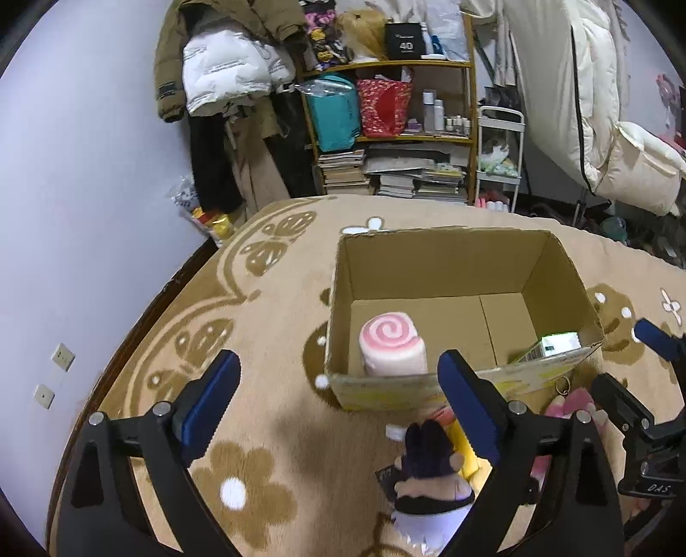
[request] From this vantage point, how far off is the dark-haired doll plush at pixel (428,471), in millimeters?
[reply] I'd say 143 mm.
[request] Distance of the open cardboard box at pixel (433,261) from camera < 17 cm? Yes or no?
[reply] No.
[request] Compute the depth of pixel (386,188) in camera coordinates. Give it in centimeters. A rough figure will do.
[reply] Around 111 cm.
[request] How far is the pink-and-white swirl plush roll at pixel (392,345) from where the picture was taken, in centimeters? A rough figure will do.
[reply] It's roughly 21 cm from the lens.
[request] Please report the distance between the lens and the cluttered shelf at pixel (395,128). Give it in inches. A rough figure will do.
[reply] Close to 36 in.
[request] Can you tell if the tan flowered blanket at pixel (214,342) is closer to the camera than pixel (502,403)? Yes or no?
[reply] No.
